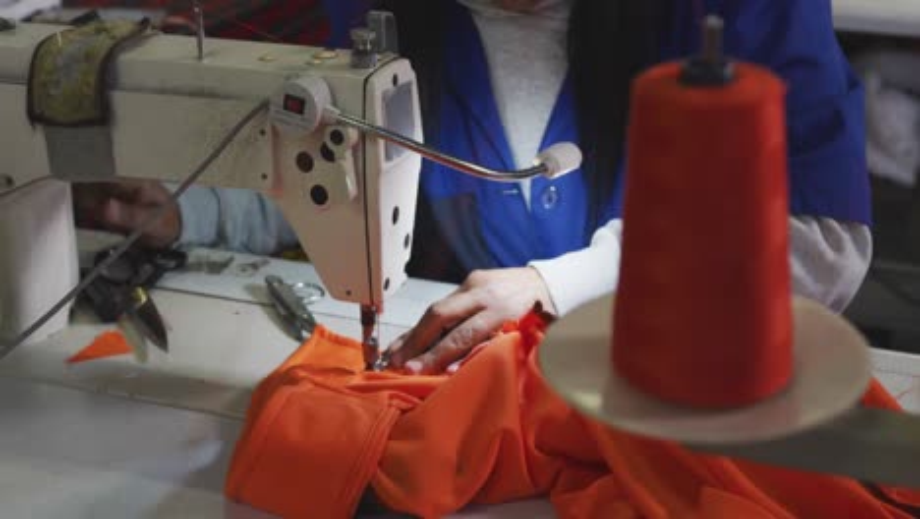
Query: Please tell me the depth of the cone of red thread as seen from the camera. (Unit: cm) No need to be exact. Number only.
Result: 76
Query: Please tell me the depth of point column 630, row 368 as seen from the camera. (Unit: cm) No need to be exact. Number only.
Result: 79
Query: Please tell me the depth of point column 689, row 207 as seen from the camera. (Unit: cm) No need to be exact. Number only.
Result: 75
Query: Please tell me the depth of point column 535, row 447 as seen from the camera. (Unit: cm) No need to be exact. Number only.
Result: 110
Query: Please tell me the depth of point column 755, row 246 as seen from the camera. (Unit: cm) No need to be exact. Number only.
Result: 76
